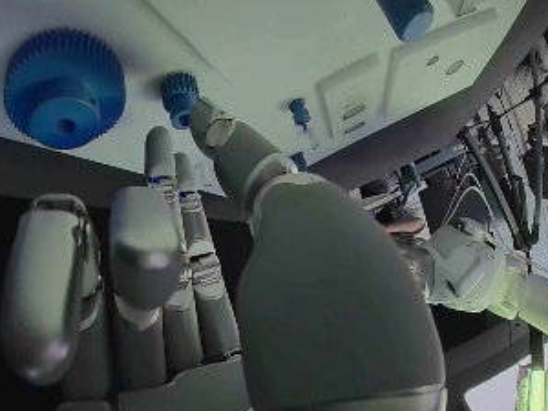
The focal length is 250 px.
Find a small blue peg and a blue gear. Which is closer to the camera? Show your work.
Small blue peg: pixel (179, 94), depth ≈ 12.3 cm
Blue gear: pixel (64, 83), depth ≈ 8.1 cm
Compare the depths: 8.1 < 12.3
Closer to the camera: blue gear
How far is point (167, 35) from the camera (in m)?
0.101
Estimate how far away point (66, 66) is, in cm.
7.8
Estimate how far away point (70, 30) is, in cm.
7.7
